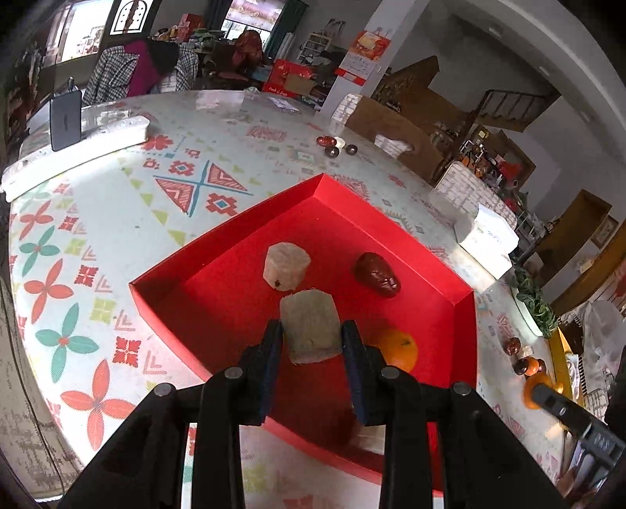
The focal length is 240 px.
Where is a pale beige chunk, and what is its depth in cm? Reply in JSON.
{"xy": [309, 317], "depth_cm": 11.9}
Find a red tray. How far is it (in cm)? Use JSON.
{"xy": [207, 301], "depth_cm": 14.3}
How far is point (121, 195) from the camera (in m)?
0.166
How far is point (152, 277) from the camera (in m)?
0.111
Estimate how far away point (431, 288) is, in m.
0.262
